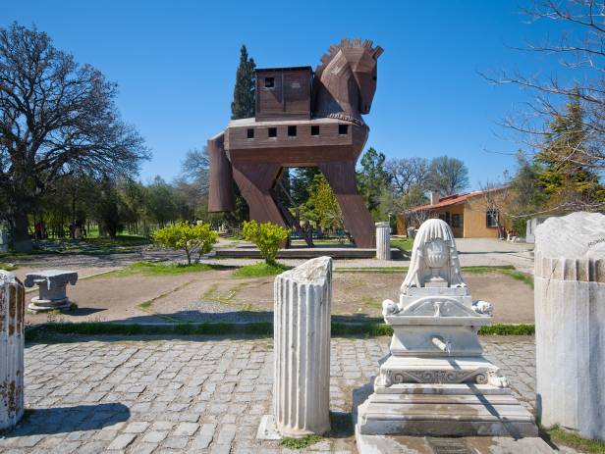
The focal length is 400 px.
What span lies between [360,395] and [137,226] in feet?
184

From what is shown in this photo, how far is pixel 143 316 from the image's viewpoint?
8.06m

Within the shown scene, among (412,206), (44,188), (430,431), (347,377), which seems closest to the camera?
(430,431)

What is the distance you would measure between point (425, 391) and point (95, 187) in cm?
3081

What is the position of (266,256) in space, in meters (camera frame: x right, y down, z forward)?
(-1.29, 1.06, 14.32)

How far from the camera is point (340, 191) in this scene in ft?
57.2

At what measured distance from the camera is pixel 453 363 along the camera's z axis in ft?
11.7

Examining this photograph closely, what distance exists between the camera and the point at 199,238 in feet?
49.5

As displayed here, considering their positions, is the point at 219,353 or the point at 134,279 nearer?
the point at 219,353

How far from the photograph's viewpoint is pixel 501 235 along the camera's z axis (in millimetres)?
31906

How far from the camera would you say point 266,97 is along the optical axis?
17781 mm

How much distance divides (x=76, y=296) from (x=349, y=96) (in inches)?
505

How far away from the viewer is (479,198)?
34.1 m

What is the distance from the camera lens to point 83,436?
12.0 feet

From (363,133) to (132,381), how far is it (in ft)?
48.4

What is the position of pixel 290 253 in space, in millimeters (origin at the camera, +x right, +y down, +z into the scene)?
(-541, 1168, 17578)

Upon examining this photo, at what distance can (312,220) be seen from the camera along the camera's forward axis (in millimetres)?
34969

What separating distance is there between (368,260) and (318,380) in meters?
13.5

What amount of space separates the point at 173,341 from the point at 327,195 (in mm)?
25299

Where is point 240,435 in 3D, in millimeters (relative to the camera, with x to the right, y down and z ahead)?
(-571, 1915, 3654)

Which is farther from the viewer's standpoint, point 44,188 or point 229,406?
point 44,188

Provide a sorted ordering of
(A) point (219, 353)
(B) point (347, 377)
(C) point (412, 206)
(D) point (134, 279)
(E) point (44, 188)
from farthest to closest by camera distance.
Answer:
(C) point (412, 206), (E) point (44, 188), (D) point (134, 279), (A) point (219, 353), (B) point (347, 377)

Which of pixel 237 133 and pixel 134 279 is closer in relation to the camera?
pixel 134 279
